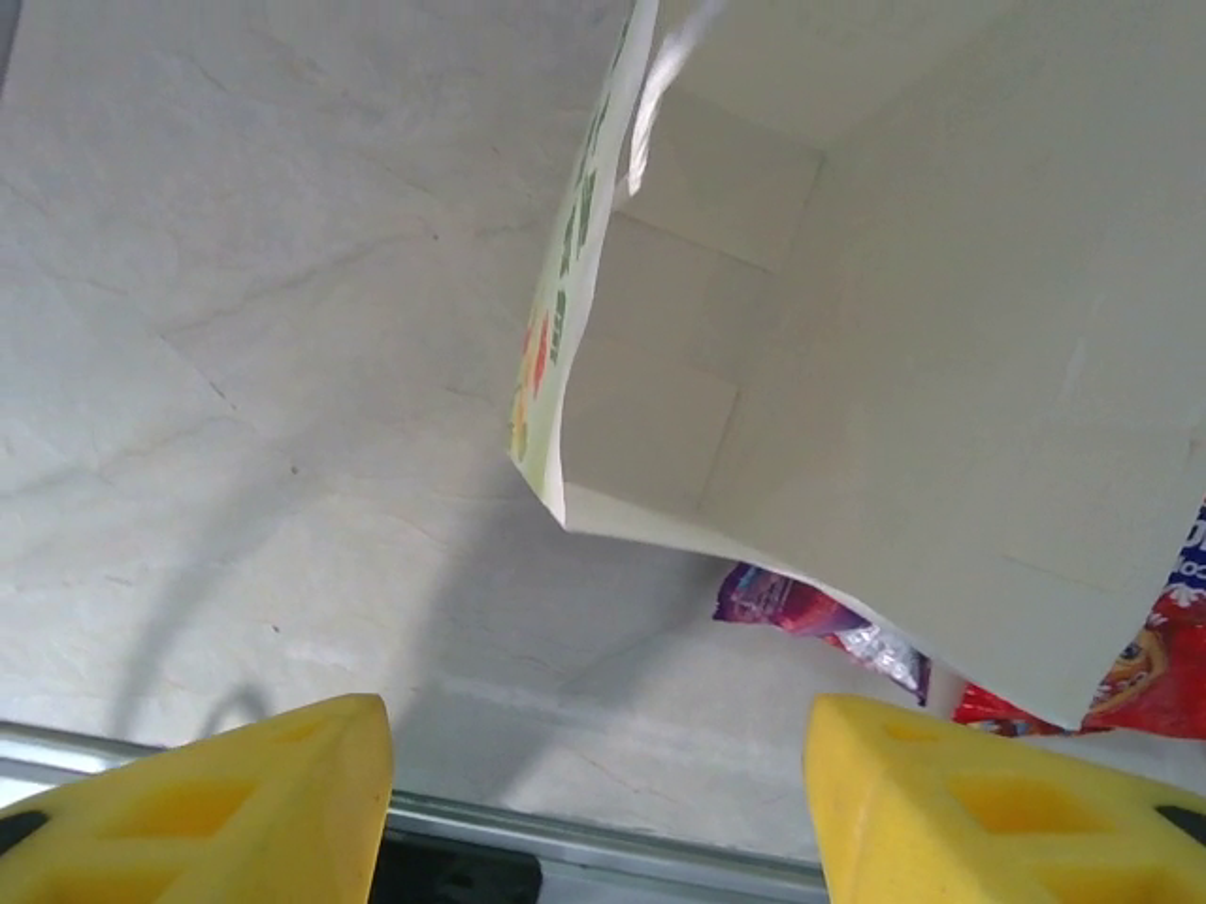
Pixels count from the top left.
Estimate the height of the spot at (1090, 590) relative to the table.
0.242 metres
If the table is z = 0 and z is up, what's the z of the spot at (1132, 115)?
0.205 metres
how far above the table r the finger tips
0.298 metres
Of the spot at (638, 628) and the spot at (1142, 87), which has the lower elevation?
the spot at (638, 628)
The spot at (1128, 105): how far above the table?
0.203 metres
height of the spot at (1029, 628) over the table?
0.231 metres
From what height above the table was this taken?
0.387 metres
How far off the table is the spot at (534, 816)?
0.000 metres
